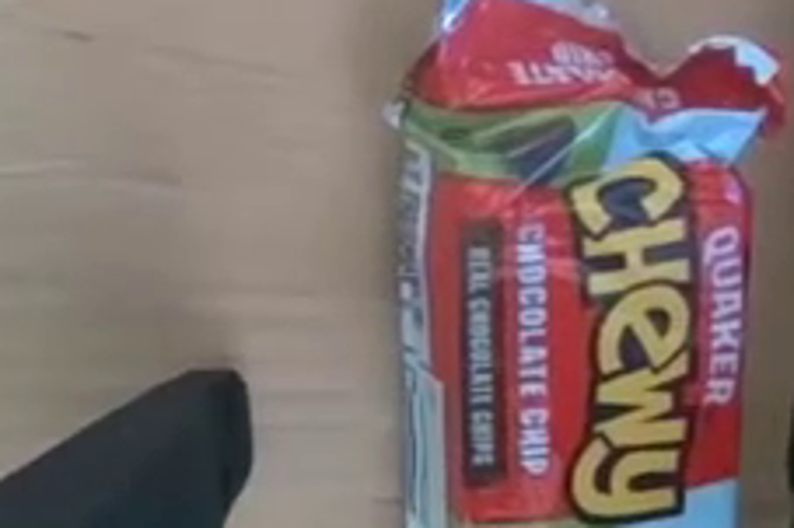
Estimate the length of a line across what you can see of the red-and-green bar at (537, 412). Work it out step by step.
Physical size ≈ 3.1 cm
Edge pixels: (407, 412), (739, 412)
Size in pixels = 739 - 407 = 332 px
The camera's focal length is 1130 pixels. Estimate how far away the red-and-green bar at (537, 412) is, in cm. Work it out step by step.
Distance from the camera = focal length × physical size / size in pixels = 1130 × 3.1 / 332 = 10.6 cm
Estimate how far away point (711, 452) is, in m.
0.105
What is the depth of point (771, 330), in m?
0.111
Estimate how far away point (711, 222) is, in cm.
10.0
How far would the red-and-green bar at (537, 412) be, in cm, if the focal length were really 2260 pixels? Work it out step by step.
Distance from the camera = focal length × physical size / size in pixels = 2260 × 3.1 / 332 = 21.1 cm
